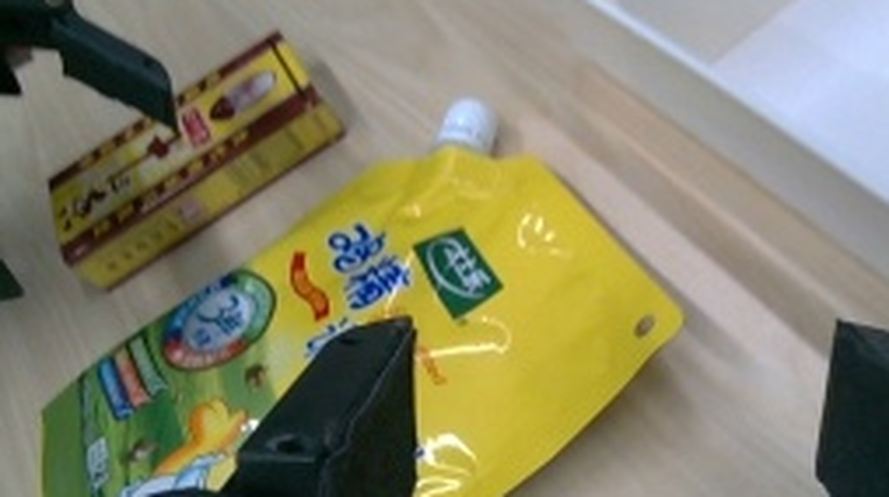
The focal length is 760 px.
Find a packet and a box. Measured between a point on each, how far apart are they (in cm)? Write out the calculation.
Packet: pixel (456, 243), depth ≈ 25.4 cm
Box: pixel (155, 183), depth ≈ 30.5 cm
Difference in the image plane ≈ 13.0 cm
Depth difference = 30.5 − 25.4 = 5.1 cm
Distance = √(difference in the image plane² + depth difference²) = √(13.0² + 5.1²) = 14.0 cm
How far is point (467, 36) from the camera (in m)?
0.331
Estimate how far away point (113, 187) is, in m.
0.312
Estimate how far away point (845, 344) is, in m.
0.095
